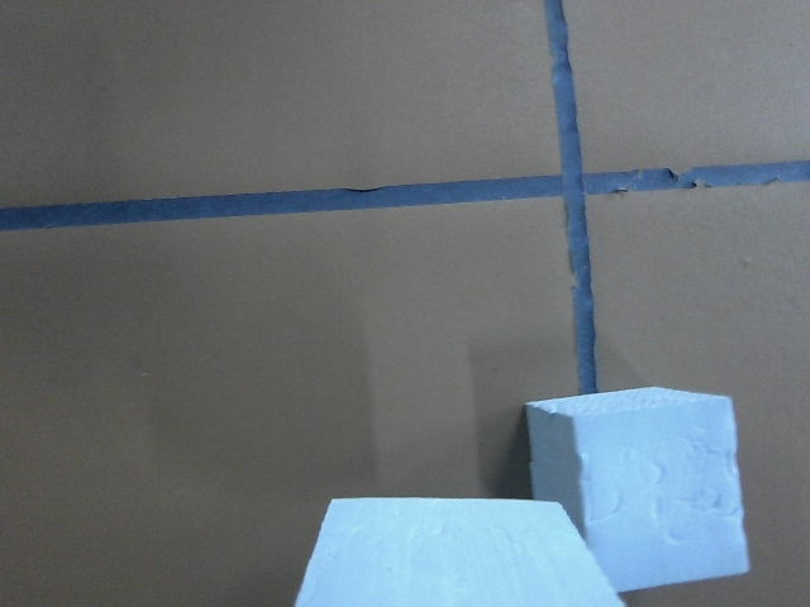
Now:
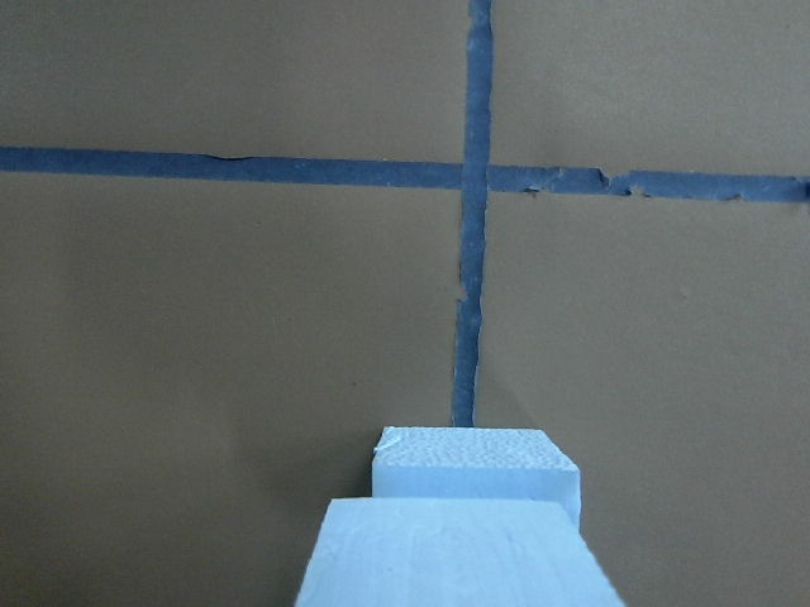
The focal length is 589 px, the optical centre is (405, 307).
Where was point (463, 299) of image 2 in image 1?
[576, 285]
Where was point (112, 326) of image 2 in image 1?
[279, 347]
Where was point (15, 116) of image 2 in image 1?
[167, 171]
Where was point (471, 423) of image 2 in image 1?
[596, 389]
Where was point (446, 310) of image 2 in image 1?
[564, 297]
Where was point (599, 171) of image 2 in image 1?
[669, 170]
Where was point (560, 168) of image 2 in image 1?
[638, 171]
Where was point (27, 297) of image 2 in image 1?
[197, 331]
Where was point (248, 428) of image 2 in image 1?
[411, 419]
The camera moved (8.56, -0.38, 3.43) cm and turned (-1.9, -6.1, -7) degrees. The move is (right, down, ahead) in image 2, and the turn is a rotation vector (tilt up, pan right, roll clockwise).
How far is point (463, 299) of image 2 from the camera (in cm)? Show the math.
Match in image 1: (576, 285)
Lens distortion: small
Corrected for the turn = (576, 285) rotated by (1.9, 6.1, 7) degrees = (649, 290)
Parallax in x = 649 - 463 = 186 px
Pixels from centre = 649 - 405 = 244 px
Depth = (focal length * move right - pixels from centre * move ahead) / parallax = (589 * 8.56 - 244 * 3.43) / 186 = (5041.84 - 836.92) / 186 = 4204.92 / 186 = 22.6 cm
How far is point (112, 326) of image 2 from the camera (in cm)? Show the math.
Match in image 1: (279, 347)
Lens distortion: small
Corrected for the turn = (279, 347) rotated by (1.9, 6.1, 7) degrees = (341, 315)
Parallax in x = 341 - 112 = 229 px
Pixels from centre = 341 - 405 = -64 px
Depth = (focal length * move right - pixels from centre * move ahead) / parallax = (589 * 8.56 - (-64) * 3.43) / 229 = (5041.84 - (-219.52)) / 229 = 5261.36 / 229 = 23.0 cm
